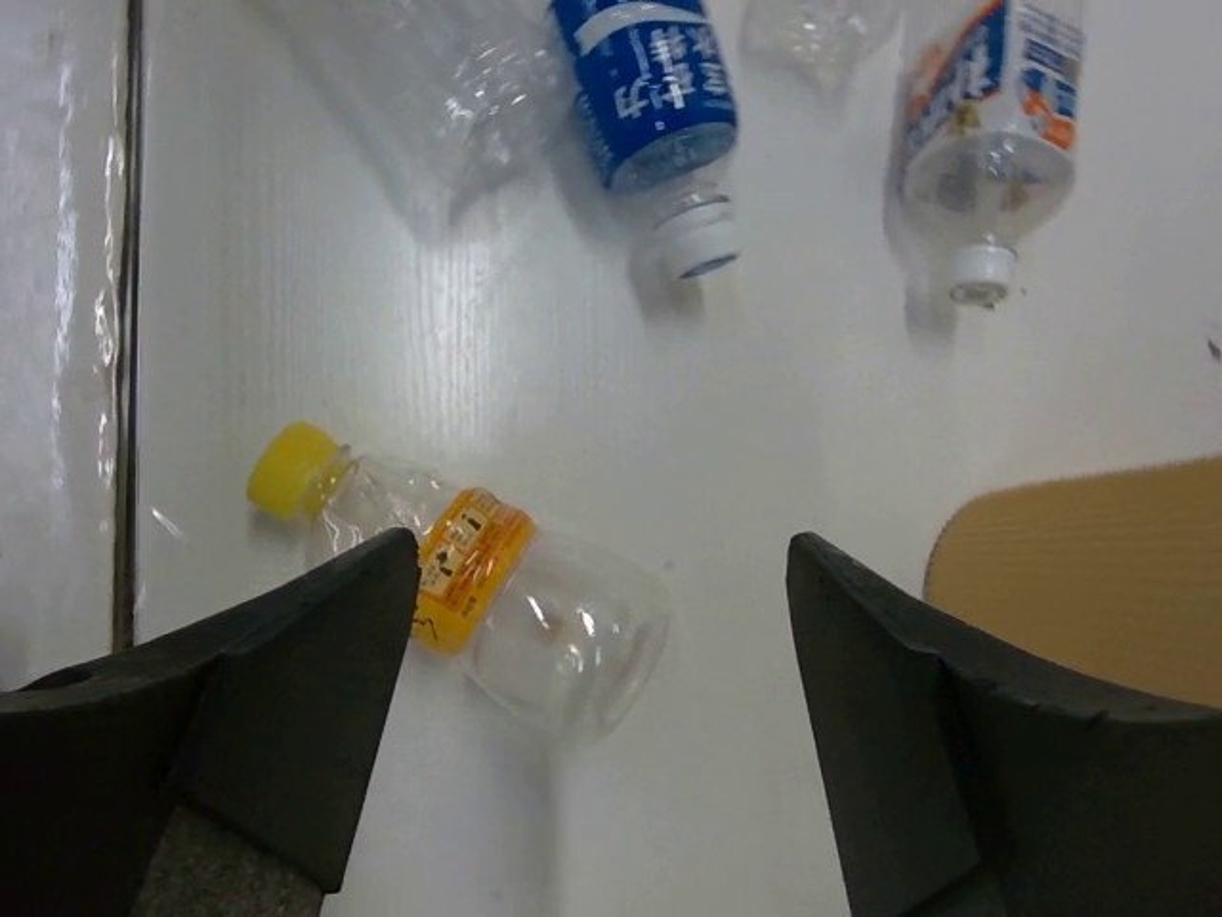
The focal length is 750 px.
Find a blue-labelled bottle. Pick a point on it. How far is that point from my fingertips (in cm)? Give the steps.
Where the fingertips would meet: at (598, 549), depth ≈ 14.9 cm
Blue-labelled bottle: at (655, 100), depth ≈ 27.0 cm
Ahead = object depth - fingertip depth = 27.0 - 14.9 = 12.1 cm
Right of the fingertips ≈ 1.6 cm
Down from the fingertips ≈ -14.7 cm
Total distance = √(ahead² + right² + down²) = √(12.1² + 1.6² + (-14.7)²) = 19.1 cm
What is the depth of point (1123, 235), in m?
0.421
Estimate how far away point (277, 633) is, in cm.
9.2
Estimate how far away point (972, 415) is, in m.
0.373
